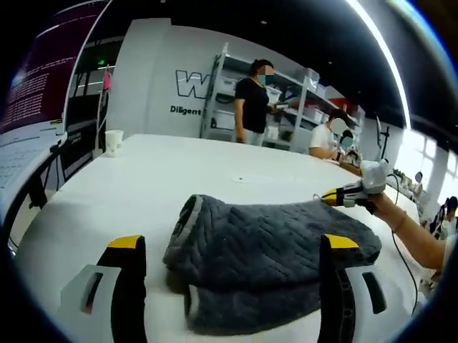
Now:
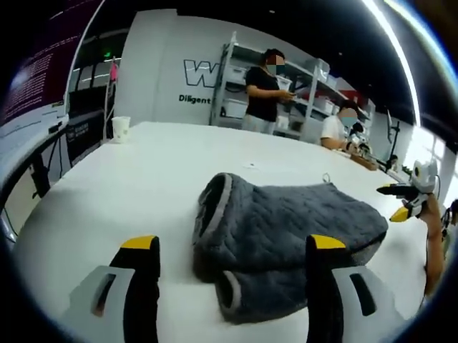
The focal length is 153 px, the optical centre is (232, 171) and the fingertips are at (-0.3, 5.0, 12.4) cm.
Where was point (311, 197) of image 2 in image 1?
[299, 216]
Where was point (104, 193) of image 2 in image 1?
[99, 207]
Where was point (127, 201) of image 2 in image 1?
[121, 215]
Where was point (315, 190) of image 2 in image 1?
[305, 208]
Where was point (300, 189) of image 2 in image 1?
[288, 207]
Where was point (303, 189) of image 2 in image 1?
[292, 207]
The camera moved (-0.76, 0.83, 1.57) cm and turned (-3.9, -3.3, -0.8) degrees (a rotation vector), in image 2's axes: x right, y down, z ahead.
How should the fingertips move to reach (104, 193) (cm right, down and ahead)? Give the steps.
Same point in image 1: (99, 207)
Lens distortion: too large to triangulate
Estimated depth ≈ 18.8 cm
Right of the camera ≈ -21.6 cm
Down from the camera ≈ 3.7 cm
Offset = (right, down, depth) − fingertips = (-21.6, 3.7, 18.8) − (-0.3, 5.0, 12.4) = (-21.3, -1.3, 6.4) cm
Between the fingers? no
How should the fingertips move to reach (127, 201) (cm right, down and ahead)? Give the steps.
Same point in image 1: (121, 215)
Lens distortion: too large to triangulate
Estimated depth ≈ 19.0 cm
Right of the camera ≈ -16.1 cm
Down from the camera ≈ 4.7 cm
Offset = (right, down, depth) − fingertips = (-16.1, 4.7, 19.0) − (-0.3, 5.0, 12.4) = (-15.8, -0.3, 6.6) cm
Between the fingers? no
